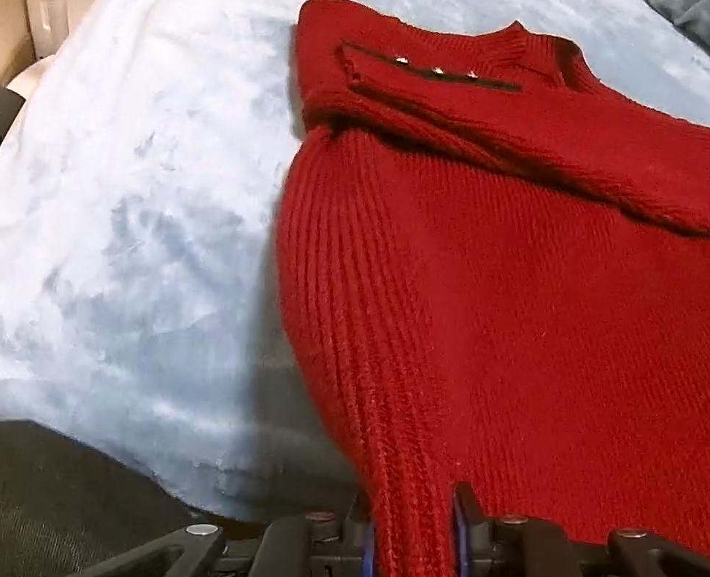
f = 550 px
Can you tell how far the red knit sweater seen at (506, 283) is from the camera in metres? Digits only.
0.311
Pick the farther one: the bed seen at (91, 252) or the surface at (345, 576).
bed seen at (91, 252)
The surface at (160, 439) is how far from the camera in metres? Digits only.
0.244
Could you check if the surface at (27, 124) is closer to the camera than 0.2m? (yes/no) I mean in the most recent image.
No.
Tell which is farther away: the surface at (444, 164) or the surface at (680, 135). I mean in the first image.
surface at (680, 135)
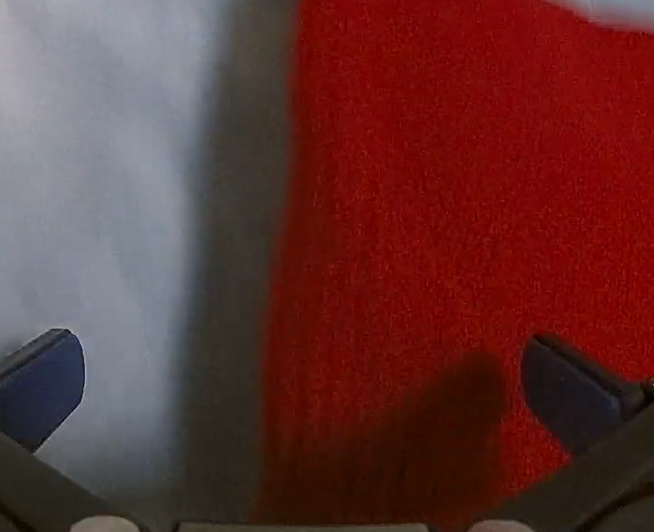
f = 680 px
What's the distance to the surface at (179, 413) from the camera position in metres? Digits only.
0.184
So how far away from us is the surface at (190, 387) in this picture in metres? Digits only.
0.188
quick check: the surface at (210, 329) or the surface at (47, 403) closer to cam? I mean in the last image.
surface at (47, 403)
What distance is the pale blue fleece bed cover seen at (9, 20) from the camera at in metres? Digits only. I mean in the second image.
0.194
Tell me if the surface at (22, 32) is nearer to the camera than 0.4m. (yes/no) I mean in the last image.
Yes.
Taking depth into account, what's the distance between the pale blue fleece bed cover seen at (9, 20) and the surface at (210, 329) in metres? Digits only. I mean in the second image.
0.121
